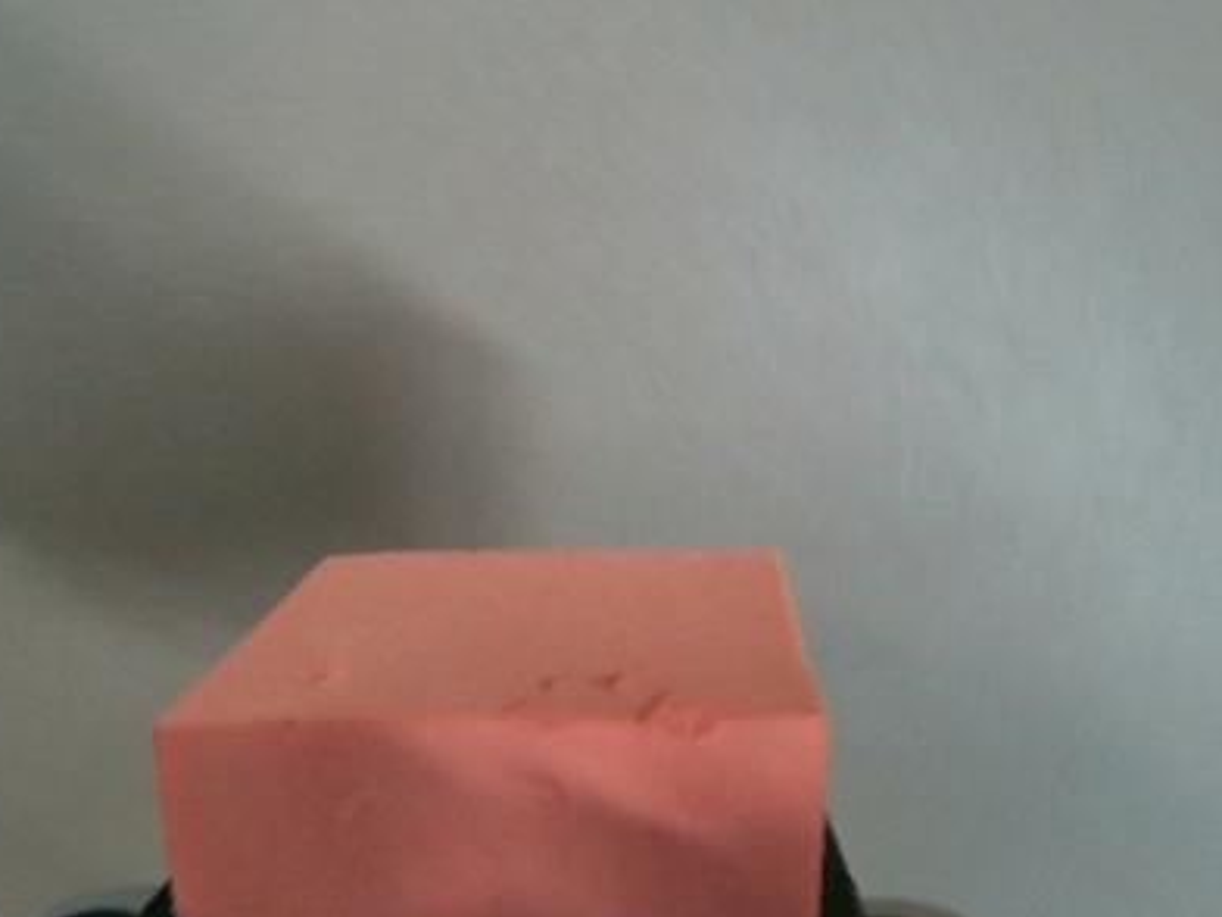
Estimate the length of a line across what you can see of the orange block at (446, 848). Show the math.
Physical span ≈ 6.0 cm
Edge pixels: (166, 848), (821, 848)
Span in pixels = 821 - 166 = 655 px
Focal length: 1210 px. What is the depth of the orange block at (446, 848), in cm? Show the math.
Distance from the camera = focal length × physical span / span in pixels = 1210 × 6.0 / 655 = 11.1 cm
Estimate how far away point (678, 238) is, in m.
0.233
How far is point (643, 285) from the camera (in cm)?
23.5
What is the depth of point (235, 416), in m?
0.233
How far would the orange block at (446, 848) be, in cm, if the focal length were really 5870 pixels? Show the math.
Distance from the camera = focal length × physical span / span in pixels = 5870 × 6.0 / 655 = 53.8 cm
